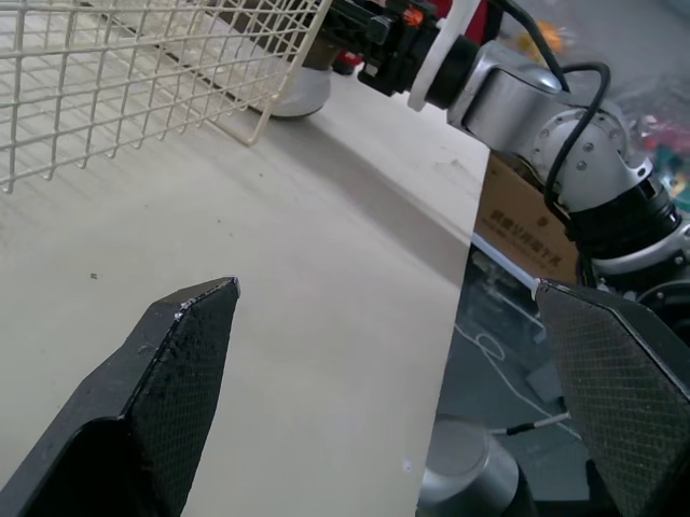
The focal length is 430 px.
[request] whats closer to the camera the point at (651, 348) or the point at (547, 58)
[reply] the point at (651, 348)
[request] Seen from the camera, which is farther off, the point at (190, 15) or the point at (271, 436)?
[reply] the point at (190, 15)
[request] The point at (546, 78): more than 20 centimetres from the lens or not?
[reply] yes
